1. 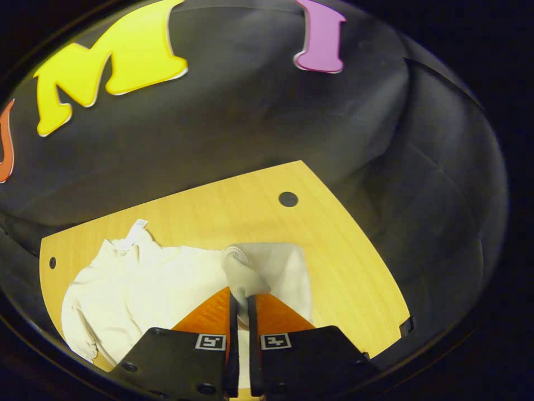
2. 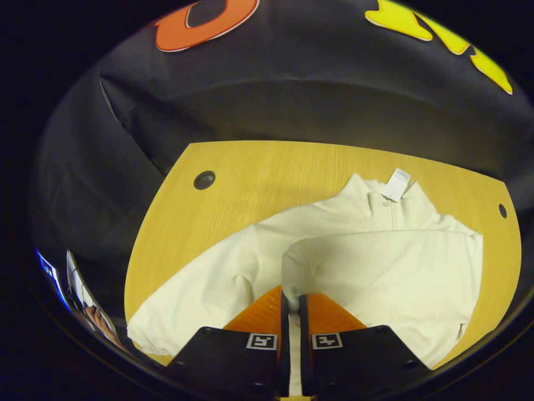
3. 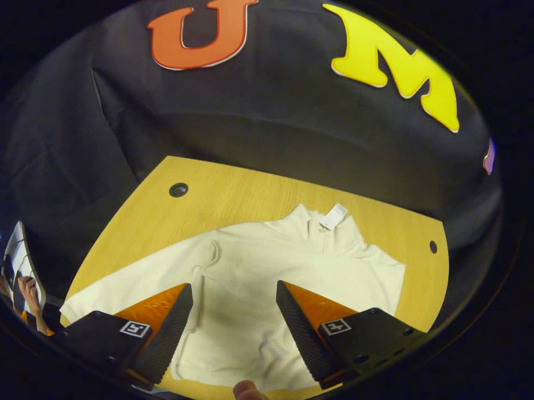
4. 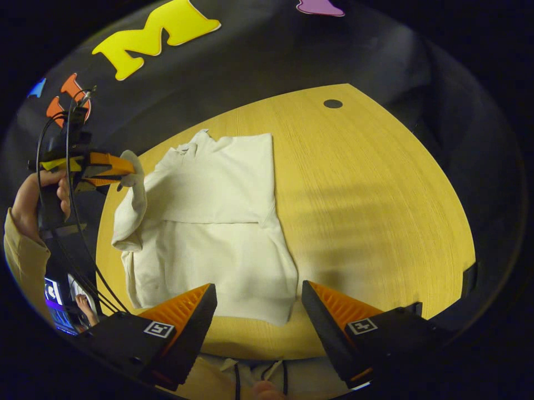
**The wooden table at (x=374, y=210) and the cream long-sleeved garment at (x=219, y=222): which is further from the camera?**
The cream long-sleeved garment.

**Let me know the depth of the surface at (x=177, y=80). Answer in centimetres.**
Around 37.8 cm.

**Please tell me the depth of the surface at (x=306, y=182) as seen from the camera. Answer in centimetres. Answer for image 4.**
Around 33.9 cm.

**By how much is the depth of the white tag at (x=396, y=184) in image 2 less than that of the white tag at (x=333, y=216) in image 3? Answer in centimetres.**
14.6 cm.

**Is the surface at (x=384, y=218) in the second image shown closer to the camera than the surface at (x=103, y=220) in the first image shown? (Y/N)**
Y.

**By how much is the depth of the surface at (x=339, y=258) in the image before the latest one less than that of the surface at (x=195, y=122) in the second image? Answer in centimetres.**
6.3 cm.

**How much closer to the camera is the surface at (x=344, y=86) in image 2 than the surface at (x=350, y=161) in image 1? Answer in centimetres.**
38.0 cm.

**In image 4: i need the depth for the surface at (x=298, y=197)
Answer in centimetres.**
Around 32.8 cm.

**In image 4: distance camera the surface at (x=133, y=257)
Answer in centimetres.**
Around 37.9 cm.

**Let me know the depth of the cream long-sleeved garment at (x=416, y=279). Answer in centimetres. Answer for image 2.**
Around 18.5 cm.

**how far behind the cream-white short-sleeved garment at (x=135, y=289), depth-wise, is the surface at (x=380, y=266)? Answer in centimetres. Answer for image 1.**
Around 9.1 cm.

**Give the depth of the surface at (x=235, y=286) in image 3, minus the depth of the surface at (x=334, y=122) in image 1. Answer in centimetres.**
-20.0 cm.

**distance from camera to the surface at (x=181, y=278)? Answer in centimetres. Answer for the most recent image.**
Around 30.0 cm.

